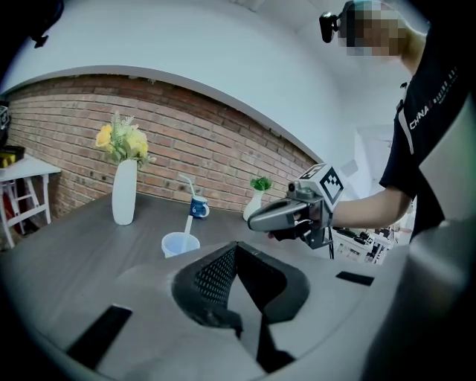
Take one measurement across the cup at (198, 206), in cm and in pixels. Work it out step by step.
True size ≈ 8.5 cm
Opposite edges: (190, 206), (208, 208)
Apparent size = sqrt((208 - 190)^2 + (208 - 206)^2) = 18 px
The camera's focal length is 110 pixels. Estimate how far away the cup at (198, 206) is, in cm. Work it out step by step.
Distance = focal length * true size / apparent size = 110 * 8.5 / 18 = 51.9 cm
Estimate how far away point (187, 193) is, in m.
0.669
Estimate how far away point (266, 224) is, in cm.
17.9
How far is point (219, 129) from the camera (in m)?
0.675
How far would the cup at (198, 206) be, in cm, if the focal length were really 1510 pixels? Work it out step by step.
Distance = focal length * true size / apparent size = 1510 * 8.5 / 18 = 713.1 cm
